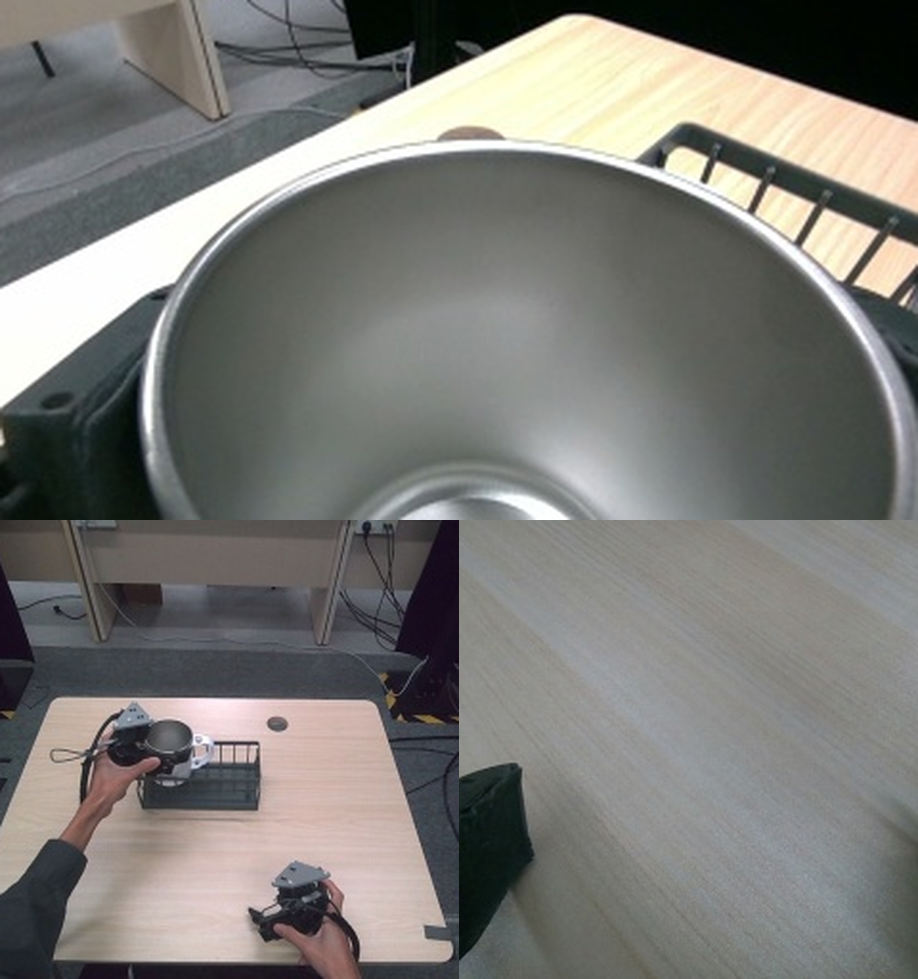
As the crow flies, the empty mug at column 526, row 378 to the point at column 463, row 14 is one hundred forty-nine centimetres.
The point at column 217, row 4 and the rack at column 817, row 205 sit about two hundred thirty-seven centimetres from each other.
The empty mug at column 526, row 378 has a depth from the camera of eleven centimetres.
